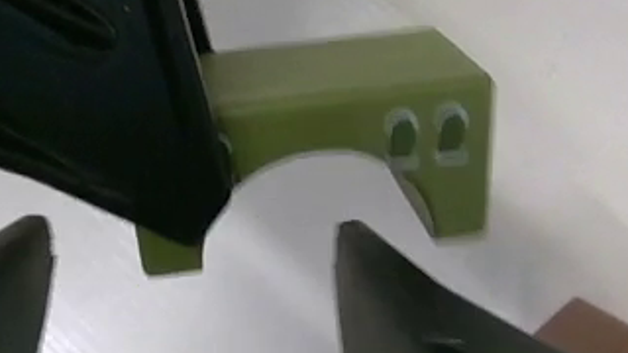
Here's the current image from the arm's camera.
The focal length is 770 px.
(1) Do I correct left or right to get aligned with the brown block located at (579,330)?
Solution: right
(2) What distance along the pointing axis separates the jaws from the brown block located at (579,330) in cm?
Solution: 3.1
